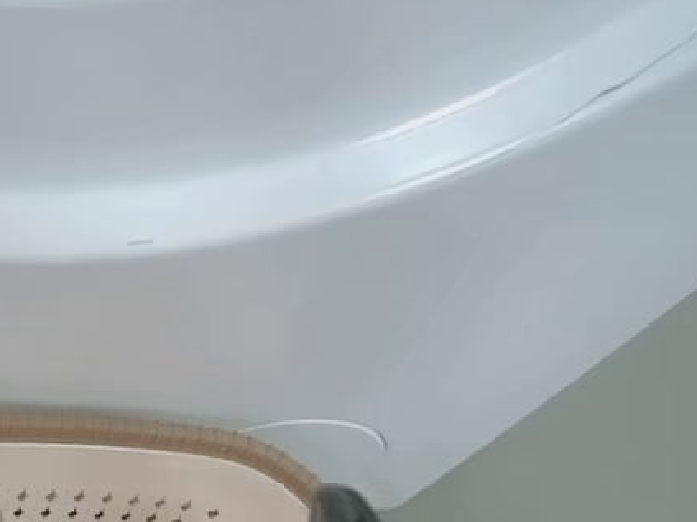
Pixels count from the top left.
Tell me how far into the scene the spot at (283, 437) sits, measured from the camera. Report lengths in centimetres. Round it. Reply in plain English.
The z-distance from the camera to the spot at (283, 437) is 38 cm.
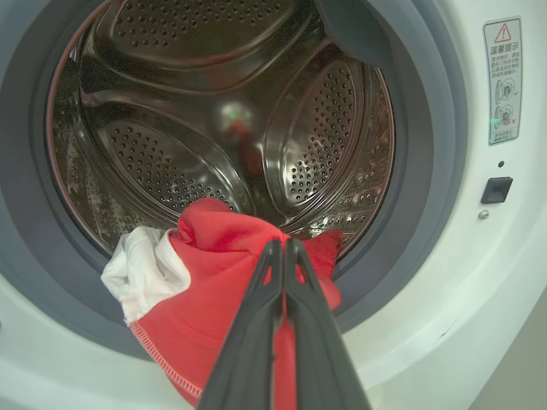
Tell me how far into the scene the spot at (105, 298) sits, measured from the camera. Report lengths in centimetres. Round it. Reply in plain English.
The z-distance from the camera to the spot at (105, 298) is 24 cm.
